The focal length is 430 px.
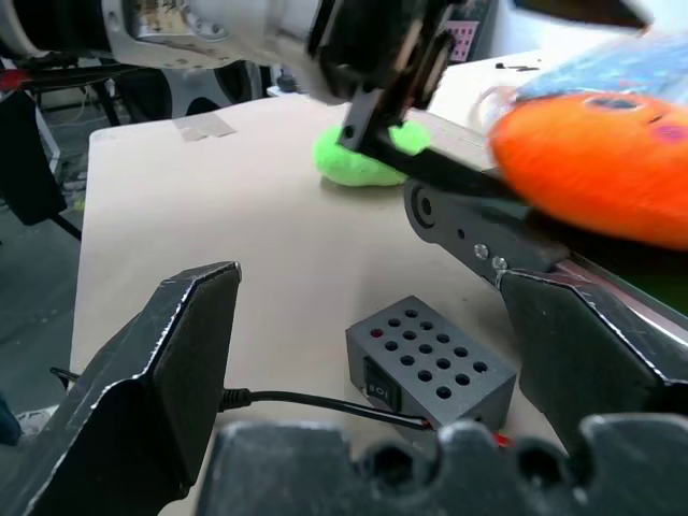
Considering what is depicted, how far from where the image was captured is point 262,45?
0.177 meters

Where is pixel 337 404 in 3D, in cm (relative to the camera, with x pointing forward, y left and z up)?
(17.9, 0.1, -6.2)

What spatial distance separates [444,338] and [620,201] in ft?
0.282

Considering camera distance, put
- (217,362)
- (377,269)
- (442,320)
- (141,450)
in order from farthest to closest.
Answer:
(377,269) → (442,320) → (217,362) → (141,450)

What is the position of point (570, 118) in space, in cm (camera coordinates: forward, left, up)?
(15.0, -8.3, 5.0)

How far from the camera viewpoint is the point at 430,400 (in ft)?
0.520

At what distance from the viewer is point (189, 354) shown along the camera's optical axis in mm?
70

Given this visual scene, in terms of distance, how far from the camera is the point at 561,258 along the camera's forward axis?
15.2 centimetres

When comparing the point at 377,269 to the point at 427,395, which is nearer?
the point at 427,395

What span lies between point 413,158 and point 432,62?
4.5 cm

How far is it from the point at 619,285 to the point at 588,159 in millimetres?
43

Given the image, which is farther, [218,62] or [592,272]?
[218,62]

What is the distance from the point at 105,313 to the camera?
0.877 feet

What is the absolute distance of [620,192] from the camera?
0.140 meters

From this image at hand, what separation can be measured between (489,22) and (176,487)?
0.973 m

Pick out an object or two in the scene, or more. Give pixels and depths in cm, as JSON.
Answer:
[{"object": "toy", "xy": [603, 161], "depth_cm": 14.1}]

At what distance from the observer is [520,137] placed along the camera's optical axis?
157mm

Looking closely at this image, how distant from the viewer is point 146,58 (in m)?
0.208
